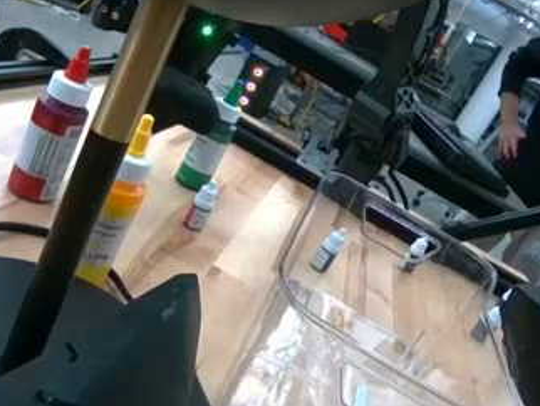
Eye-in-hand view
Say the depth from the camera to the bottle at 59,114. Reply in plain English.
393 millimeters.

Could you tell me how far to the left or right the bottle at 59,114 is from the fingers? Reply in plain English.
192 millimeters left, more or less.

